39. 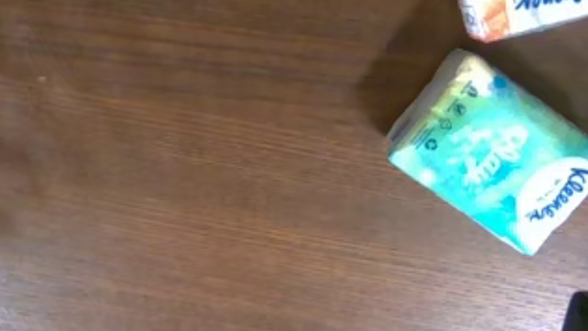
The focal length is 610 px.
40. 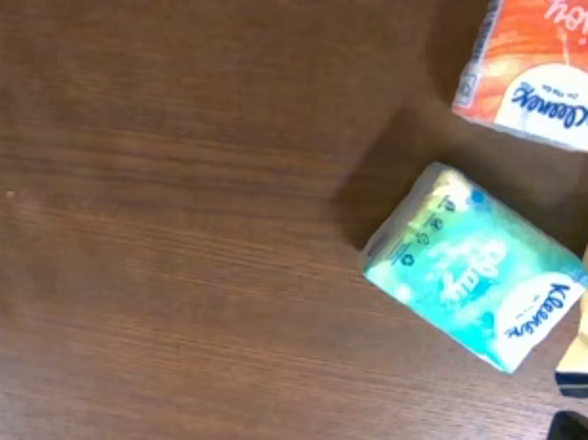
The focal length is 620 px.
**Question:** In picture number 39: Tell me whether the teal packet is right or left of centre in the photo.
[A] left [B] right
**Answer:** B

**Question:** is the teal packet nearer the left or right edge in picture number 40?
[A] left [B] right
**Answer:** B

